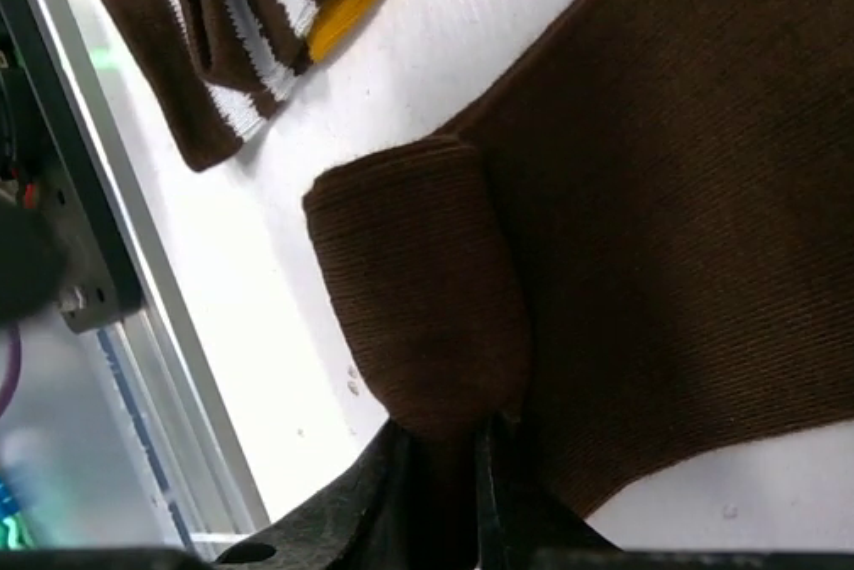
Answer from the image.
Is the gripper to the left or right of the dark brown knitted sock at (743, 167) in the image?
Left.
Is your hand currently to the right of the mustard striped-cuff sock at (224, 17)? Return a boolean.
True
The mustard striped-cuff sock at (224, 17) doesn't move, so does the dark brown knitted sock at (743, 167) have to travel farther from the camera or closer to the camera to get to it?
Farther.
